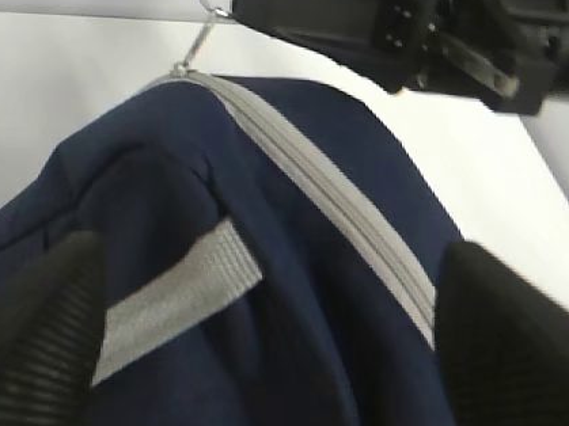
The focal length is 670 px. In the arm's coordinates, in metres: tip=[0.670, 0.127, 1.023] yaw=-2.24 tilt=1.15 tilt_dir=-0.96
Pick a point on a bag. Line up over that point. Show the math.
Bag: pixel (171, 171)
Spot straight below the gripper: below the image
Error right in the image: about -0.004 m
Error up in the image: about 0.061 m
Image right, in the arm's axes = (cos(yaw), sin(yaw)) = (cos(-2.24), sin(-2.24)) = (-0.620, -0.784)
Image up, in the arm's axes = (-sin(yaw), cos(yaw)) = (0.784, -0.620)
Move = error right * image right + error up * image up = -0.004 * (-0.620, -0.784) + 0.061 * (0.784, -0.620) = (0.050, -0.035) m
New position = tip + move = (0.670, 0.127) + (0.050, -0.035) = (0.720, 0.092) m
Distance to move = sqrt(0.050^2 + (-0.035)^2) = 0.061 m
Lined up to begin with (within 0.02 m)? 0.061 >= 0.02, so no
